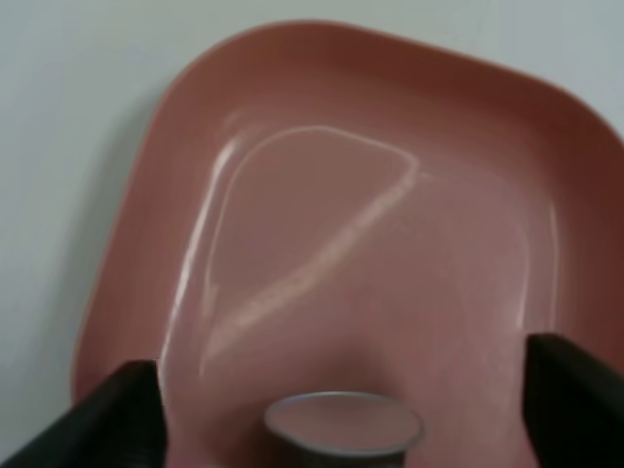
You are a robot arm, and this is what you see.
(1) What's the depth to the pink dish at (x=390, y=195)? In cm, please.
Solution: 19.4 centimetres.
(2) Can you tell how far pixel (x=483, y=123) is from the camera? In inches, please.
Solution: 7.8 inches.
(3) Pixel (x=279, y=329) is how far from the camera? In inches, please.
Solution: 6.9 inches.
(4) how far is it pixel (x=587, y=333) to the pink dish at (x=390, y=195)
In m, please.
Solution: 0.076 metres.
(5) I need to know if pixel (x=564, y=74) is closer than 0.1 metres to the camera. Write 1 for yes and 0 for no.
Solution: 0
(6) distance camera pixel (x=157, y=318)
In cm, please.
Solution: 17.0 centimetres.
